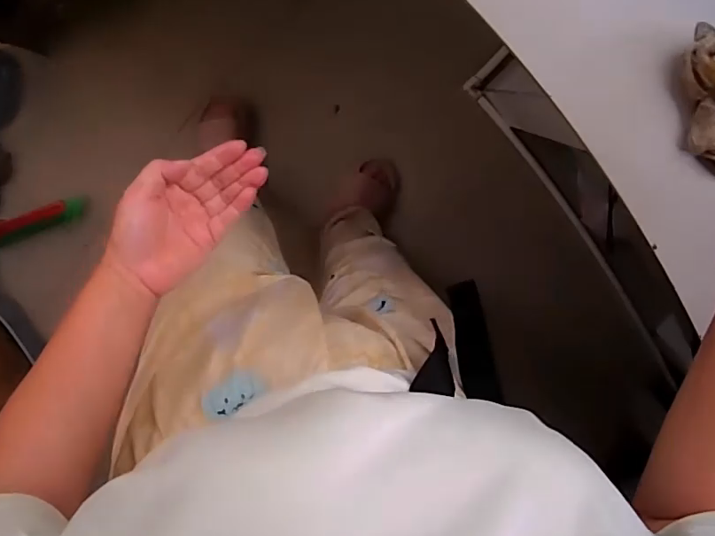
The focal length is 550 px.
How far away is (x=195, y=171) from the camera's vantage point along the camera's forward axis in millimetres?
414

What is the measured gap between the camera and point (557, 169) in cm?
115.5

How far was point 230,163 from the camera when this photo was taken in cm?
42.2

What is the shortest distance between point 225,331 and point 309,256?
2.648 ft

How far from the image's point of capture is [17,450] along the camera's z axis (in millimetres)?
283

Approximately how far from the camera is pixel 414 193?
121.1 cm

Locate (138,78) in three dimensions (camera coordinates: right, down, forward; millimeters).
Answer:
(-477, -429, 1093)

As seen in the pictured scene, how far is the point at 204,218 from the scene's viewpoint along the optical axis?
16.91 inches

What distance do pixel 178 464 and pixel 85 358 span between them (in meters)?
0.151

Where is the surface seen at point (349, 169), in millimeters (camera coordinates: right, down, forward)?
(-15, -216, 1182)

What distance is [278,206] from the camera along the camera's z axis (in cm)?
122.1

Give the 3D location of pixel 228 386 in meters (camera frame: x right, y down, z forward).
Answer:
(-0.093, 0.087, 0.386)

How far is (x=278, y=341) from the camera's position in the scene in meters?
0.416

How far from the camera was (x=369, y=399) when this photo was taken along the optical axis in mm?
270
